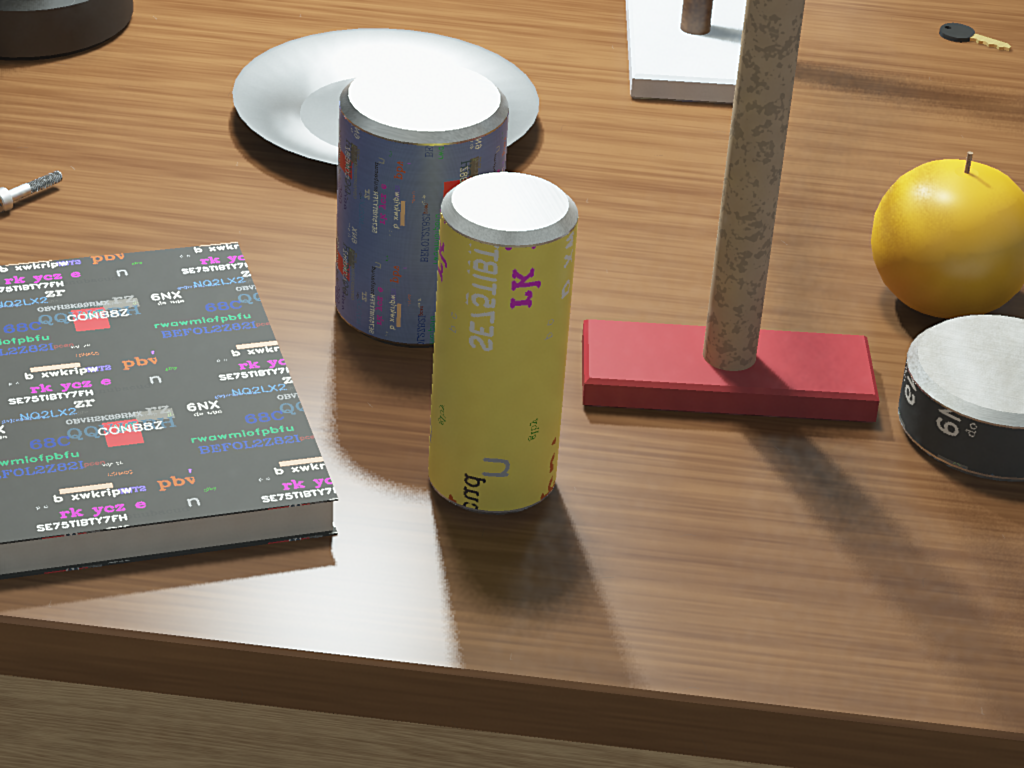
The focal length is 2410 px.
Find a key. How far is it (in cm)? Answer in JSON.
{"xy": [968, 35], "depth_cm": 138.4}
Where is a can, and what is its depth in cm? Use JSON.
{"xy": [500, 341], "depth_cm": 93.1}
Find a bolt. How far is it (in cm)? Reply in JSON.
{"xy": [27, 189], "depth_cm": 116.6}
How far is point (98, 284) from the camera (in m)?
1.08
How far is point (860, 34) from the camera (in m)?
1.38
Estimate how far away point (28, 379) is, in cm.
101.3
